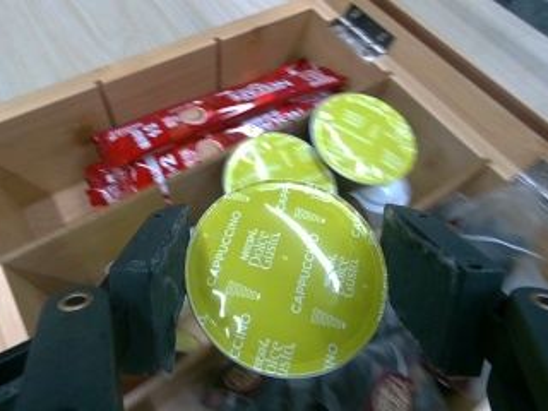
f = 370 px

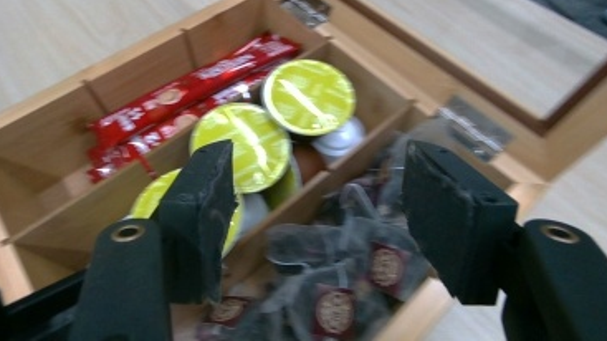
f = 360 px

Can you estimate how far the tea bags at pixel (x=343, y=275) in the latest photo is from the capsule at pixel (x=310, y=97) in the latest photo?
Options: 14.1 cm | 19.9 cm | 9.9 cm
9.9 cm
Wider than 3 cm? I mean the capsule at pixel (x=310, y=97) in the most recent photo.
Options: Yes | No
Yes
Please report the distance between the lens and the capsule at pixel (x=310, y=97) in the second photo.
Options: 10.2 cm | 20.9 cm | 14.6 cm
20.9 cm
